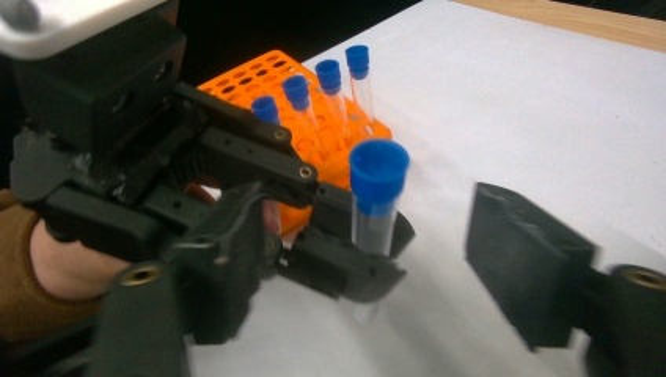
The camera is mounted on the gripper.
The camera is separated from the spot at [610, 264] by 8 inches.
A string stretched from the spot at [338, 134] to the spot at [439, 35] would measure 11 inches.
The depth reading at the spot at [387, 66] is 17 inches.
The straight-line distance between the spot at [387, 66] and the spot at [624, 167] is 11 inches.
